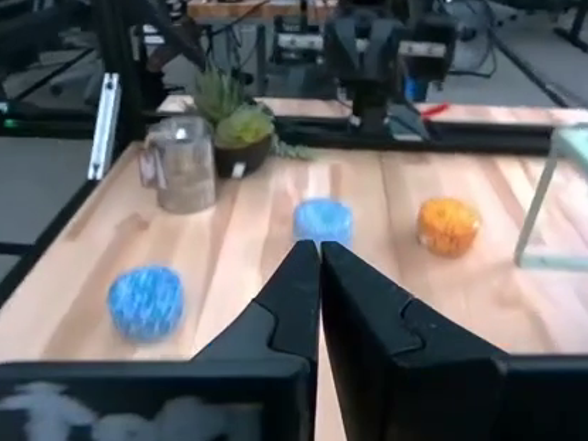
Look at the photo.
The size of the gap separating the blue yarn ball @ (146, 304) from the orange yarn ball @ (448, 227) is 251 mm.
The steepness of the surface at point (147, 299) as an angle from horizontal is 7°.
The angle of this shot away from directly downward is 53°.
